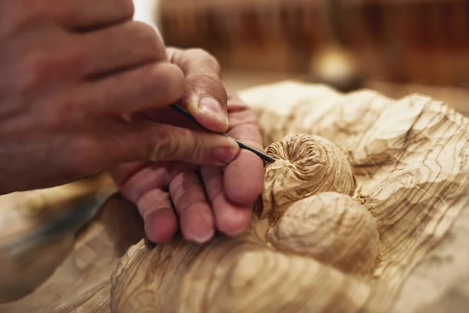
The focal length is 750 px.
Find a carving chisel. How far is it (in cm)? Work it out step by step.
Location: (223, 134)
Endpoints: (171, 106), (273, 161)
Span in pixels = sqrt((273 - 171)**2 + (161 - 106)**2) = 116 px
True span ~ 5.8 cm
Depth = focal length * true span / span in pixels = 750 * 5.8 / 116 = 37.5 cm
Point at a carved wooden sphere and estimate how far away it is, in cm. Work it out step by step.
Location: (329, 232)
Endpoints: (278, 221), (378, 242)
Span in pixels = sqrt((378 - 278)**2 + (242 - 221)**2) = 102 px
True span ~ 4.6 cm
Depth = focal length * true span / span in pixels = 750 * 4.6 / 102 = 33.8 cm
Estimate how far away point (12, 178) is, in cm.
34.8
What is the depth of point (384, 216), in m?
0.372
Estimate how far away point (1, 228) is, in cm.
47.5
